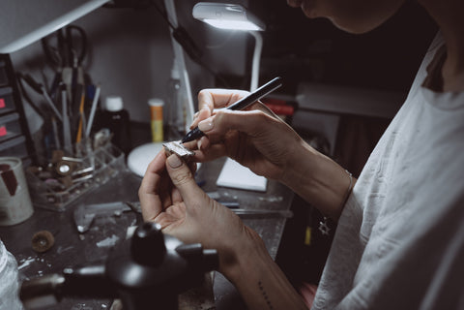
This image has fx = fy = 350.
Please tell me the depth of the tool tray as seen from the camera. Answer in a sentence.
Answer: The tool tray appears at a camera distance of 47.5 cm.
The scissors at (69, 69) — depth? Answer in a sentence.
Answer: The depth at the scissors at (69, 69) is 51.7 cm.
Depth of the bracelet at (345, 199) from the viewer? Answer in a sentence.
Answer: The bracelet at (345, 199) sits 40.6 cm from the camera.
Which of these two is further from the camera: the dark bottle, the black pen-like tool? Answer in a sentence.
Answer: Comparing how far the dark bottle and the black pen-like tool are from the camera, the farther is the dark bottle.
Camera distance of the spot at (458, 247)? Answer in a sentence.
Answer: From the lens, the spot at (458, 247) is about 24.8 cm away.
How far is the spot at (55, 58) from me, looking through this camera? Answer in a sentence.
Answer: The distance between the lens and the spot at (55, 58) is 51.4 cm.
Let me check the distance from the black pen-like tool at (240, 105) to the tool tray at (71, 181). Answer in a sentence.
Answer: distance from the black pen-like tool at (240, 105) to the tool tray at (71, 181) is roughly 25.9 cm
